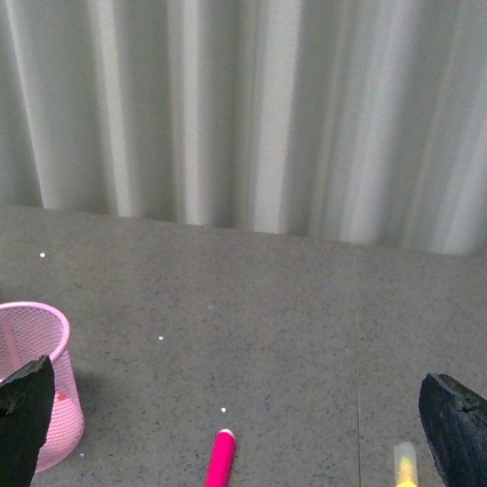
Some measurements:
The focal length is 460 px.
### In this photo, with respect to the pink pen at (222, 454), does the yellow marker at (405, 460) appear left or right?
right

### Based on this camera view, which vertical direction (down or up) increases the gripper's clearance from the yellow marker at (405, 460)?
up

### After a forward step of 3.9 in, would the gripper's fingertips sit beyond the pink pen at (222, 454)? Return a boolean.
false

